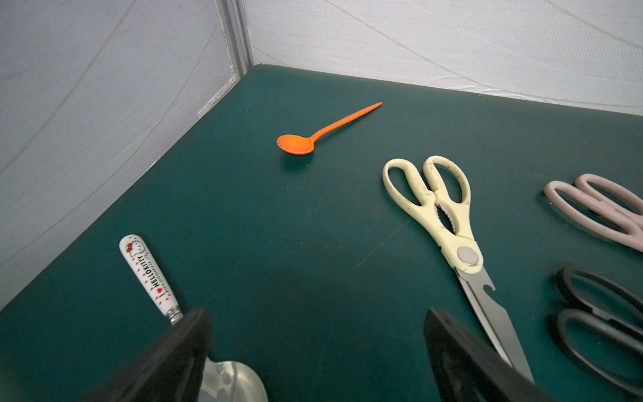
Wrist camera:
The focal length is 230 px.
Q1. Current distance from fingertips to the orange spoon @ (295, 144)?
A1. about 19.5 centimeters

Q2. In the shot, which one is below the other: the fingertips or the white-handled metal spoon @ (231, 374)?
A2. the white-handled metal spoon @ (231, 374)

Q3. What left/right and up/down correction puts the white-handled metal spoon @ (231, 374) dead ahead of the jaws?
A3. 4.8 centimeters to the left, then 5.0 centimeters down

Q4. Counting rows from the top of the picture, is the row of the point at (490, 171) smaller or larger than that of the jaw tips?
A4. smaller

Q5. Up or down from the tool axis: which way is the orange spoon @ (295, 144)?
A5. up

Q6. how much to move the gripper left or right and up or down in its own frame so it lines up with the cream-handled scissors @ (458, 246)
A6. 11.2 centimeters to the right, then 2.6 centimeters down

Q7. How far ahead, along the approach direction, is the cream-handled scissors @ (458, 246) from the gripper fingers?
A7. about 8.1 centimeters

